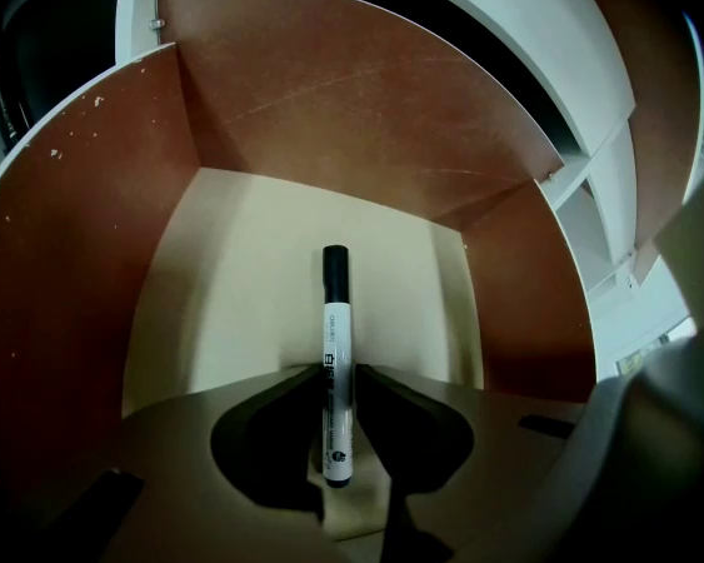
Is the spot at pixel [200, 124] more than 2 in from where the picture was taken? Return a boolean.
true
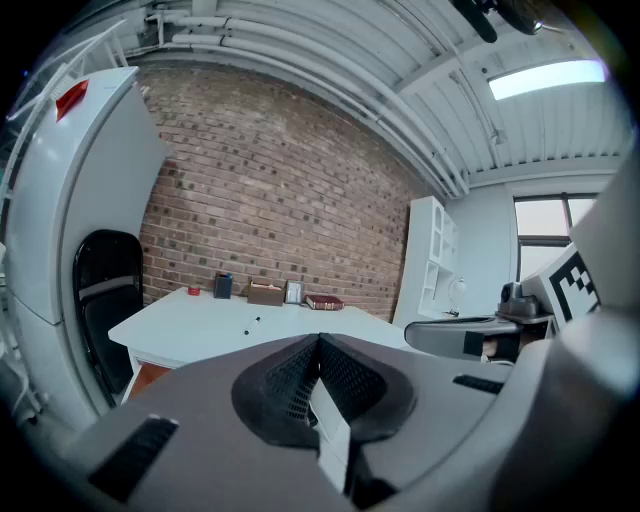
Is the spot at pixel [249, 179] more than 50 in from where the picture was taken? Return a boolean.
false
